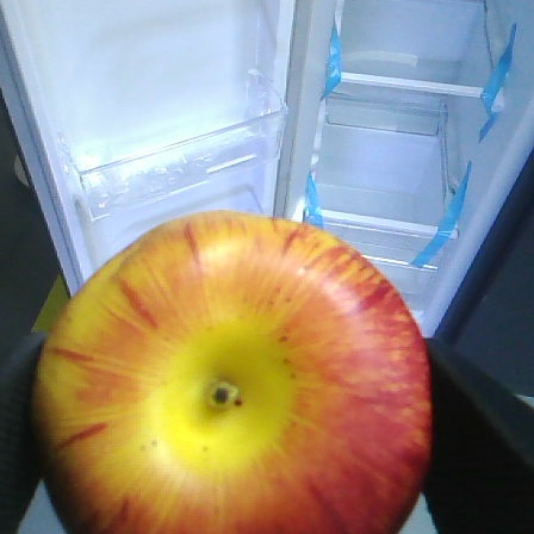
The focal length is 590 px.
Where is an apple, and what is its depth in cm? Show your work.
Position in the image: (231, 382)
Edges: (37, 373), (428, 373)
Size in pixels = 428 - 37 = 391 px
True size: about 6.5 cm
Distance = focal length * true size / size in pixels = 590 * 6.5 / 391 = 9.8 cm
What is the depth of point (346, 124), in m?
1.396
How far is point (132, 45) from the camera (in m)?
0.661
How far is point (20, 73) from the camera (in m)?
0.591
